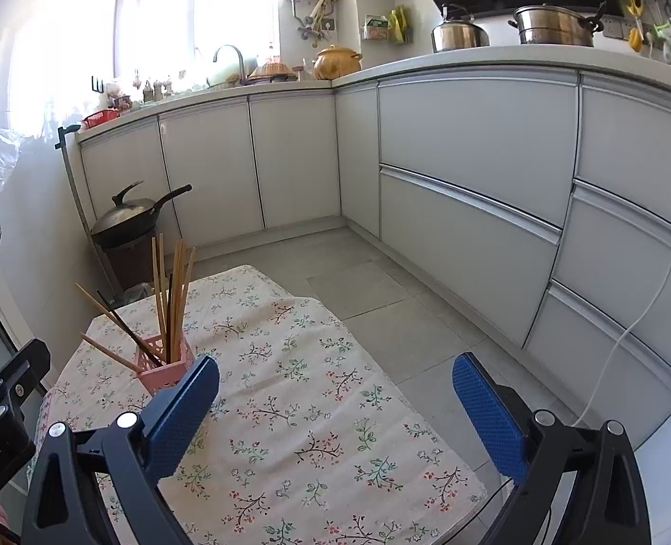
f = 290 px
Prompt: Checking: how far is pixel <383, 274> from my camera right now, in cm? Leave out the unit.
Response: 113.7

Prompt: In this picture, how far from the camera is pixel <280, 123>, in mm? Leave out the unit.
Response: 1165

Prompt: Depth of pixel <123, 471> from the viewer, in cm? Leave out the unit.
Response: 4.2

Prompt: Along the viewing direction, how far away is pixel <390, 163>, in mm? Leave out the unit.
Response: 969

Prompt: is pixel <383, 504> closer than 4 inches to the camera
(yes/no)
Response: no

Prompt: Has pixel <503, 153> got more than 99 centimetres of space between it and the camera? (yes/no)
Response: no

